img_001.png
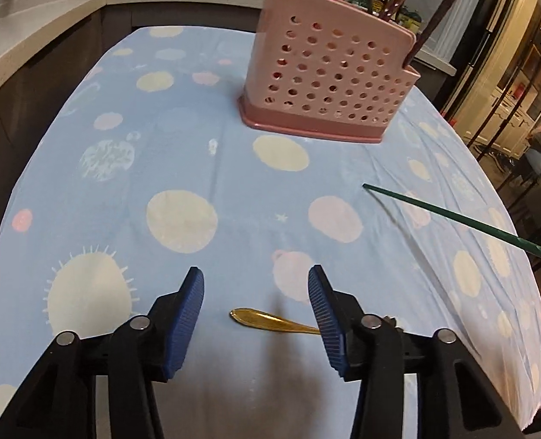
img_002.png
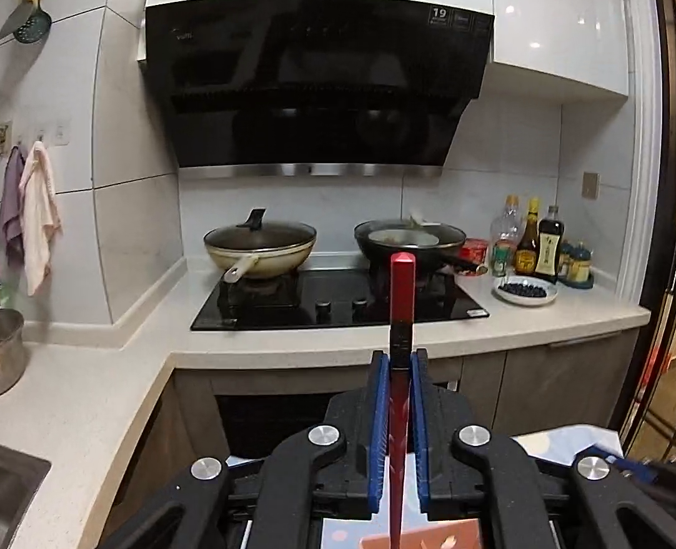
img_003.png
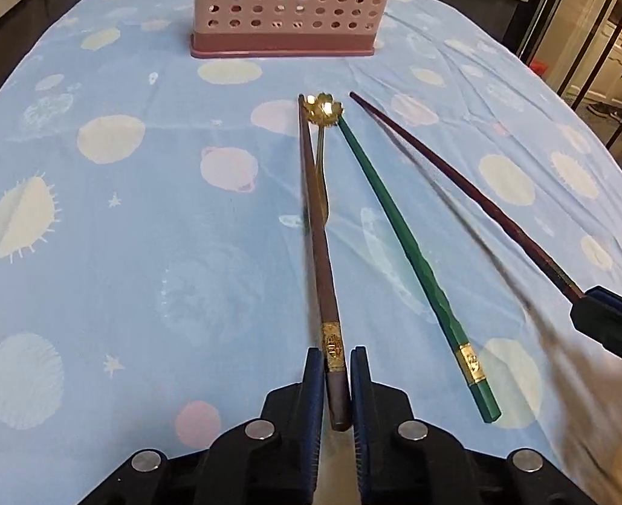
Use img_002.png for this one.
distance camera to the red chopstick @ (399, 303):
11.3 centimetres
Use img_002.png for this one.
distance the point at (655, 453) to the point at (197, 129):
186.5 centimetres
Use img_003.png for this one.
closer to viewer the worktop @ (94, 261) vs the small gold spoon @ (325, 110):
the worktop
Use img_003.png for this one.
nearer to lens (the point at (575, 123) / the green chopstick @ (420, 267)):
the green chopstick @ (420, 267)
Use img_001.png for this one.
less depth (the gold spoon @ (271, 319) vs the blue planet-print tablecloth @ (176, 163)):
the gold spoon
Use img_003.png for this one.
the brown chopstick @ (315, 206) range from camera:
19.7 centimetres
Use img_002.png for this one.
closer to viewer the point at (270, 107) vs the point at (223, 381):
the point at (223, 381)
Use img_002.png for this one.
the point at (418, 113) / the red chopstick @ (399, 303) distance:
111.0 centimetres
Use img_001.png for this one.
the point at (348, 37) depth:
18.4 centimetres
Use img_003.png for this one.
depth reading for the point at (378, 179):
22.4 centimetres
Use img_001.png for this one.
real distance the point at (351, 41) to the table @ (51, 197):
28.2 centimetres
